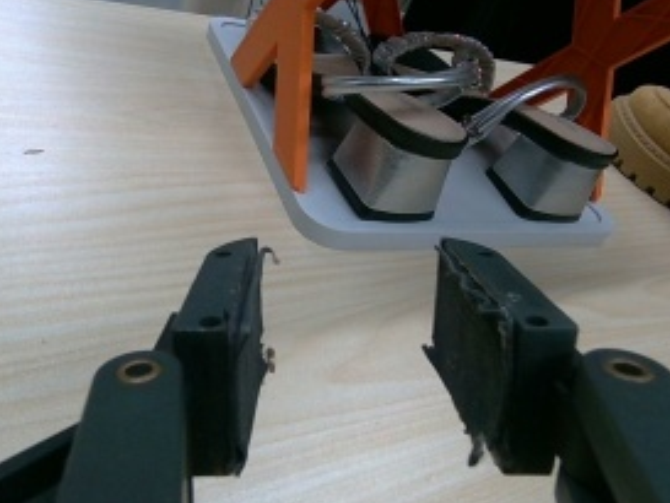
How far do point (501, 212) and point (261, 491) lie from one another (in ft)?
0.770

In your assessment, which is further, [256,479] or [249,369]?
[256,479]

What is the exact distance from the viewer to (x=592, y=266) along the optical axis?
0.353 m

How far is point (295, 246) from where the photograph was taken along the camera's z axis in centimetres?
26.5

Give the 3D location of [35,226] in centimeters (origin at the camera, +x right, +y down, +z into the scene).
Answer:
(-12.5, -1.0, 21.6)

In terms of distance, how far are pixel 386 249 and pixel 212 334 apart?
217mm

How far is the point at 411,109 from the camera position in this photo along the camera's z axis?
27.8 cm

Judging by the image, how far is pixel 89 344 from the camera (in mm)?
186

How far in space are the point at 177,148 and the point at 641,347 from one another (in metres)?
0.282

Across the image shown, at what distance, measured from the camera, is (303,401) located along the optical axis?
0.659ft

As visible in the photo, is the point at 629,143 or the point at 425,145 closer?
the point at 425,145

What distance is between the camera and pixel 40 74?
299mm

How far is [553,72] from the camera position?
41.0 centimetres

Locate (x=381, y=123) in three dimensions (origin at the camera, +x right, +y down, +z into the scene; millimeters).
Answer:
(23, -63, 265)

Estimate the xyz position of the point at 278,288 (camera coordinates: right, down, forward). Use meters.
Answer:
(-0.026, 0.017, 0.240)

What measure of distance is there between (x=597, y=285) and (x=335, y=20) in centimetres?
25.6

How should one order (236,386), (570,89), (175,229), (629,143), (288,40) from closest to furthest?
(236,386) → (175,229) → (288,40) → (570,89) → (629,143)

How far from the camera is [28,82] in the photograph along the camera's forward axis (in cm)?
29.0

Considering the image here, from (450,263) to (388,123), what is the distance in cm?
17.7

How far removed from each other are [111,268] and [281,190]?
4.15 inches

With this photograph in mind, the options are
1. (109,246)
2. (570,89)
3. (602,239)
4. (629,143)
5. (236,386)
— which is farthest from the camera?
(629,143)

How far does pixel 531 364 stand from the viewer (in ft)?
0.242

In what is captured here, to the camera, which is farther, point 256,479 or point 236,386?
point 256,479
